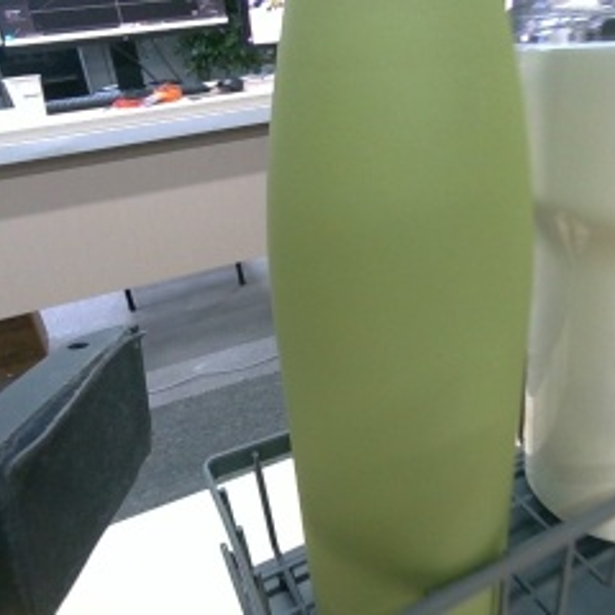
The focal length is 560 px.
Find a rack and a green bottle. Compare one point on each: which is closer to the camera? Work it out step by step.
Rack: at (588, 565), depth ≈ 24.6 cm
Green bottle: at (401, 206), depth ≈ 11.1 cm
Comparison: 11.1 < 24.6
Answer: green bottle
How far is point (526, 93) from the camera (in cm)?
16.9
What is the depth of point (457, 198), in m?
0.112
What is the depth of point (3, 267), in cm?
126.1
